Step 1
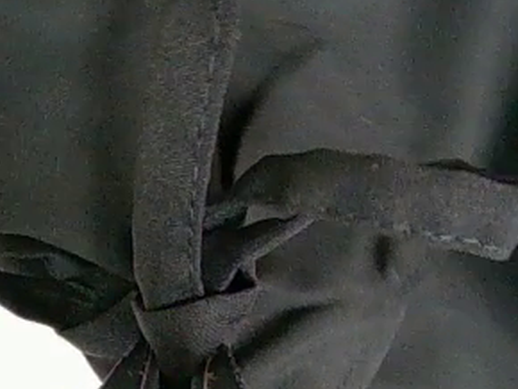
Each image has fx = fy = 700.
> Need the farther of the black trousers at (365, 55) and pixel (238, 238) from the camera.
The black trousers at (365, 55).
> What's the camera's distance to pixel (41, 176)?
About 16.2 cm.
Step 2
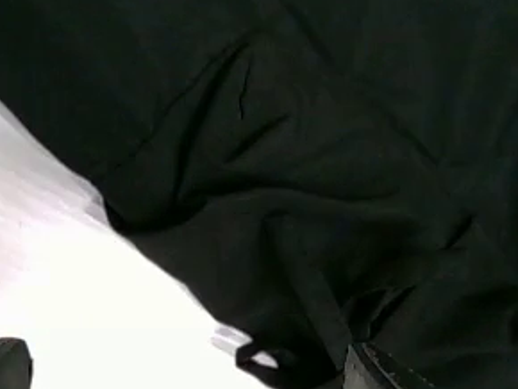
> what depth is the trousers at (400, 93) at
About 26.3 cm.
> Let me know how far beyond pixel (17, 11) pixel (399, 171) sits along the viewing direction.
About 7.4 cm.
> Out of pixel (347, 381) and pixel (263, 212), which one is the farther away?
Pixel (263, 212).
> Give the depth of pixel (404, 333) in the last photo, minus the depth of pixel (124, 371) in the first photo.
18.1 cm.
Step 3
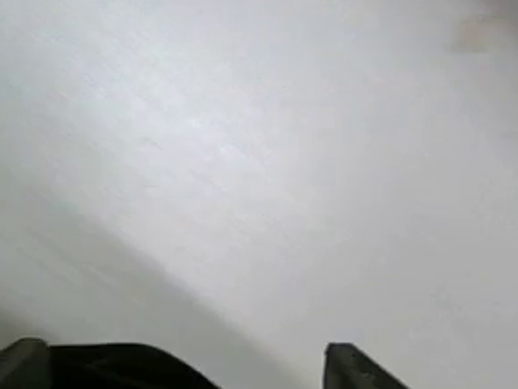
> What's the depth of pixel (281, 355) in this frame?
About 43.0 cm.
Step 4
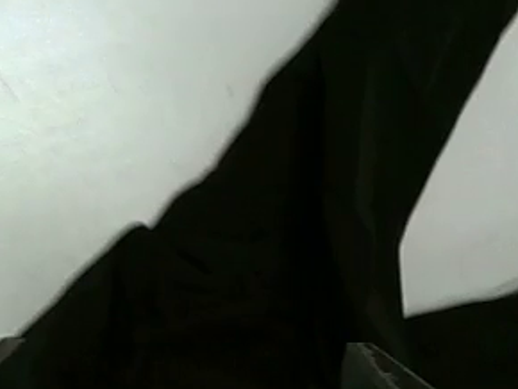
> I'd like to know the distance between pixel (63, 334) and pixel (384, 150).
About 20.2 cm.
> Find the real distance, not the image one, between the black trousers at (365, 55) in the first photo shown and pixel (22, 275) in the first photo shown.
About 10.5 cm.
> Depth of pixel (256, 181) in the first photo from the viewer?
About 13.5 cm.
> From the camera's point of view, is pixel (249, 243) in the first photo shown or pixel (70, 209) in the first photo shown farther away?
Pixel (70, 209) in the first photo shown.
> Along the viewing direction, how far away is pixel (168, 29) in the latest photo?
About 38.3 cm.
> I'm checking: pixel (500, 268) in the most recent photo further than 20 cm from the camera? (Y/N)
Y.
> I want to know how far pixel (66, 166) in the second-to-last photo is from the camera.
About 37.9 cm.
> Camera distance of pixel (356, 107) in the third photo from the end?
About 25.8 cm.
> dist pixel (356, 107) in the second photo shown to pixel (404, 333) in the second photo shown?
About 10.1 cm.
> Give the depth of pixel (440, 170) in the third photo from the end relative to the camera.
About 28.3 cm.
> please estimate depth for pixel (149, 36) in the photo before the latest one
About 38.9 cm.
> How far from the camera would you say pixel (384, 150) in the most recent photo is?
About 40.4 cm.
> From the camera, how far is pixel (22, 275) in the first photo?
About 14.7 cm.
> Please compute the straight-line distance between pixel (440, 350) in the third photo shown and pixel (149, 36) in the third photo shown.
About 27.4 cm.
